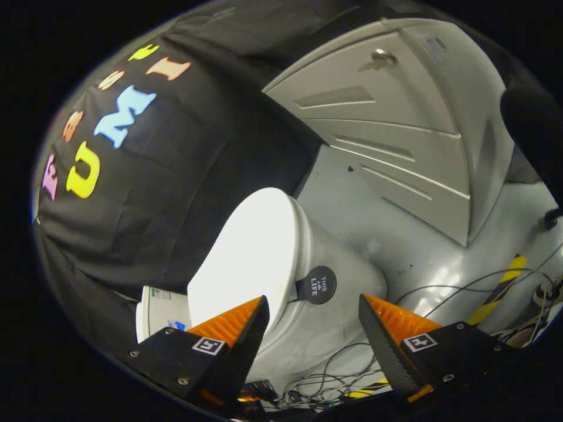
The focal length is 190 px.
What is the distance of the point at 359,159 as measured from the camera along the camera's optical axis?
16.04 inches

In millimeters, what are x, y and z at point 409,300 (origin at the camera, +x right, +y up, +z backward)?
(324, -271, -366)

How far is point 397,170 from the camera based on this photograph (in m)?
0.289

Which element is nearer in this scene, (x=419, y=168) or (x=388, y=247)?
(x=419, y=168)

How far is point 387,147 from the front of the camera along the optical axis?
243 mm

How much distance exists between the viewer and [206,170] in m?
0.914

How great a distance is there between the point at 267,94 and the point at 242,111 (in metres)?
0.654

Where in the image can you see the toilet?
[339,293]

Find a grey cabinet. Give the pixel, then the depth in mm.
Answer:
(380, 135), 220 mm

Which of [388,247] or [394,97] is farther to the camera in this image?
[388,247]

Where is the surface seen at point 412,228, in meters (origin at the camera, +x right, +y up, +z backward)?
(0.379, -0.056, -0.464)

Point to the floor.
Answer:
(433, 264)

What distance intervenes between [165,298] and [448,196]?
0.719m

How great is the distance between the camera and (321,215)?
0.796m

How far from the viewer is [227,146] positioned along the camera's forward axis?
3.030 feet

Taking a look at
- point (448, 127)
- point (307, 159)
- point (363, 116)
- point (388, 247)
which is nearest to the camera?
point (448, 127)

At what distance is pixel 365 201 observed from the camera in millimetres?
648

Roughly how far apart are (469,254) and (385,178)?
32.1 centimetres

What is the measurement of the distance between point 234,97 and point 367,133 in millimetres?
928

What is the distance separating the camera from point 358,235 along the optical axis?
0.609 m
